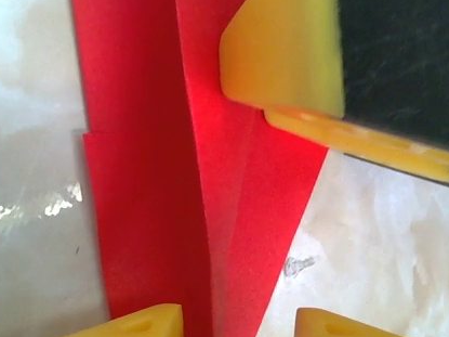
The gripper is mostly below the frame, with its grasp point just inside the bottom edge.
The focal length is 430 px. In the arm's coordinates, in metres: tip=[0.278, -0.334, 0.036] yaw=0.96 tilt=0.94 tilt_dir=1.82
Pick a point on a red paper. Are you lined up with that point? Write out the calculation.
Red paper: at (202, 188)
Where the gripper would land if lowered straight down: (198, 318)
Offset right in the picture ≈ -0.002 m
Offset up in the picture ≈ 0.033 m
Picture right, in the arm's axes = (cos(yaw), sin(yaw)) = (cos(0.96), sin(0.96)) = (0.574, 0.819)
Picture up, in the arm's axes = (-sin(yaw), cos(yaw)) = (-0.819, 0.574)
Move = offset right · picture right + offset up · picture up = -0.002 · (0.574, 0.819) + 0.033 · (-0.819, 0.574) = (-0.028, 0.017) m
Target = tip + move = (0.278, -0.334) + (-0.028, 0.017) = (0.250, -0.317) m
Length of the move = √((-0.028)² + 0.017²) = 0.033 m
Lined up (within 0.02 m)? 0.033 ≥ 0.02, so no
